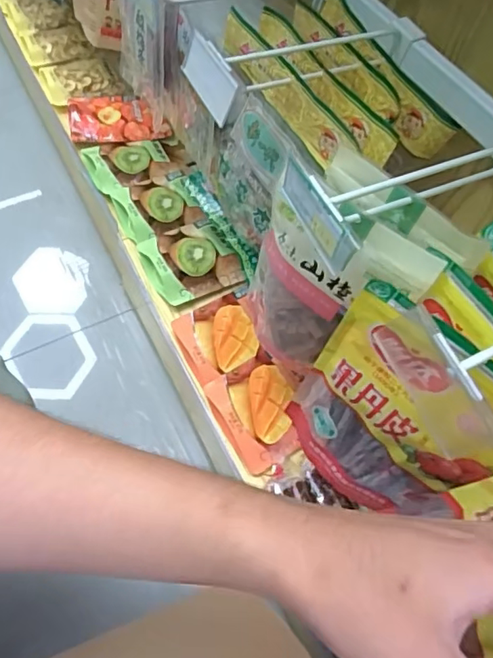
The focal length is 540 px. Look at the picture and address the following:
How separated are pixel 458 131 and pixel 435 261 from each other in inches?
6.93

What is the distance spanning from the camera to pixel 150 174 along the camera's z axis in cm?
79.0

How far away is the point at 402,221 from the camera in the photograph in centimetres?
45.0

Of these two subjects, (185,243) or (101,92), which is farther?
(101,92)

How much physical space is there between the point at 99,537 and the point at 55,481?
3.2 cm

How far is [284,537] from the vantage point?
262mm

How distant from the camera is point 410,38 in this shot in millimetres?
485

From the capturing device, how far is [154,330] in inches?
33.52

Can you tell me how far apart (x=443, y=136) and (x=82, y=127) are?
1.819 feet

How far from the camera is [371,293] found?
1.302ft

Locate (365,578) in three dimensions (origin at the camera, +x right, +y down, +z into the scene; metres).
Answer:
(0.046, 0.099, 0.255)

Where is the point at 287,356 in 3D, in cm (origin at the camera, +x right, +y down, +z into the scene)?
(3.5, 2.1, 57.2)

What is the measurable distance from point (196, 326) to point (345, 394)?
265 mm

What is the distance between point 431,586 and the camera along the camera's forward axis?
10.05 inches

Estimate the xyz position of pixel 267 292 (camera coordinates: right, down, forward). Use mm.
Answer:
(15, -42, 532)

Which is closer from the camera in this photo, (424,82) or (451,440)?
(451,440)

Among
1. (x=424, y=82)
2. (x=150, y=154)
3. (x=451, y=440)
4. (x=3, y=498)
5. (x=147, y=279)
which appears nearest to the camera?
(x=3, y=498)

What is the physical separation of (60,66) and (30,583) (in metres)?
0.79

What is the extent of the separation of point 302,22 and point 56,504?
513 mm

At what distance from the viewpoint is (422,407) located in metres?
0.43

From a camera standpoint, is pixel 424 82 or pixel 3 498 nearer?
pixel 3 498

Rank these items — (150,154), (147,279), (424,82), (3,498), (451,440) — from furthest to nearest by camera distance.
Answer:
(150,154)
(147,279)
(424,82)
(451,440)
(3,498)

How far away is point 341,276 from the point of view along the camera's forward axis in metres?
0.45
